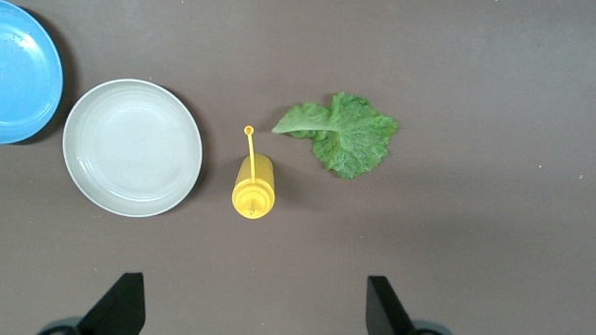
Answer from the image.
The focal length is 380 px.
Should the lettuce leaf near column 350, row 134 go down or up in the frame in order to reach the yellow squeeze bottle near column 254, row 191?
Down
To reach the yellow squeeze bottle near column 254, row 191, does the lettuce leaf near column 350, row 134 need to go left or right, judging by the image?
Left
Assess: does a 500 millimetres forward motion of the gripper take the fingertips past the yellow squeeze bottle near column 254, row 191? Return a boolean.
True
